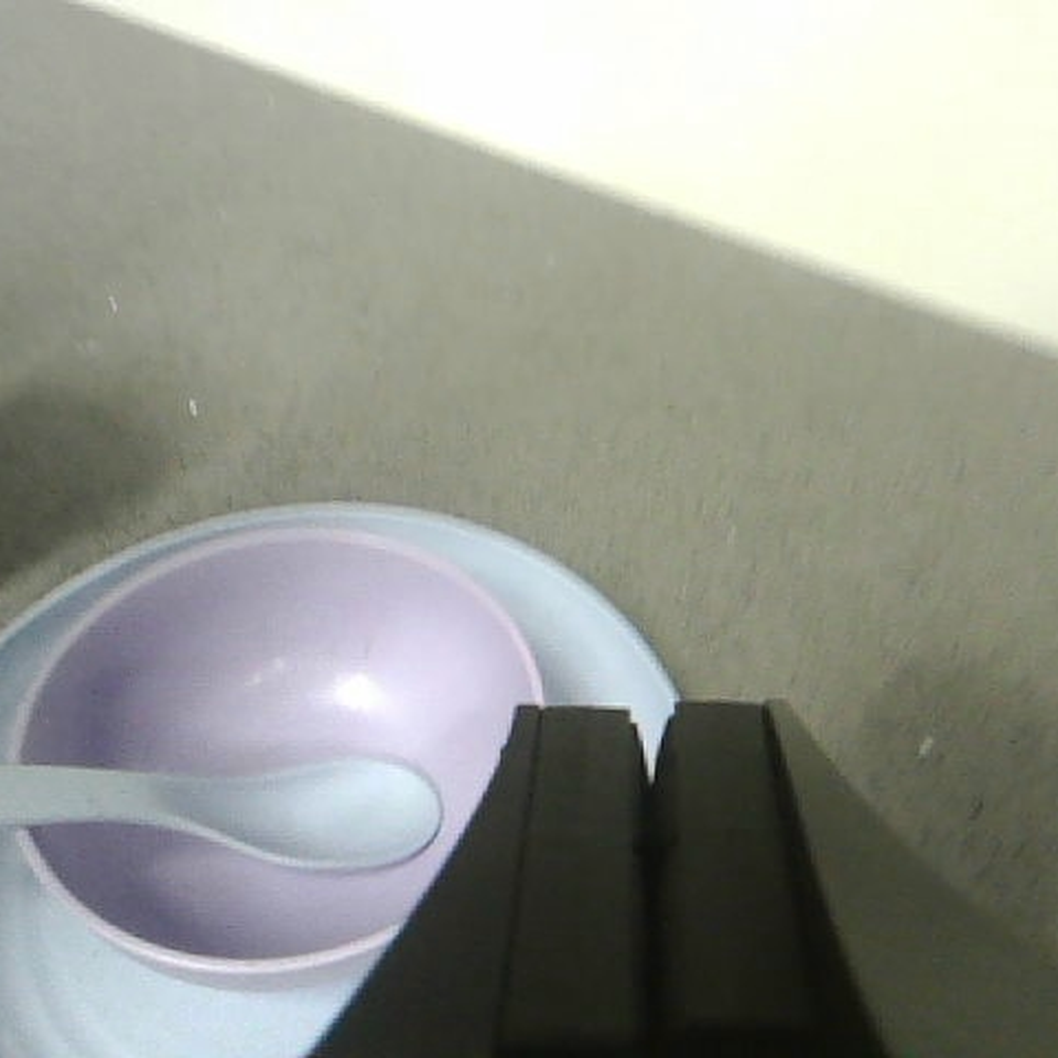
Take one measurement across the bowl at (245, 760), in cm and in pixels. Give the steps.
True size ≈ 13.3 cm
Edge pixels: (132, 952), (379, 537)
Size in the image = √((379 − 132)² + (952 − 537)²) = 483 px
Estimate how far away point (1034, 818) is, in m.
0.388
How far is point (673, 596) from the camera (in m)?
0.433
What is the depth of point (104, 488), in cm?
42.2
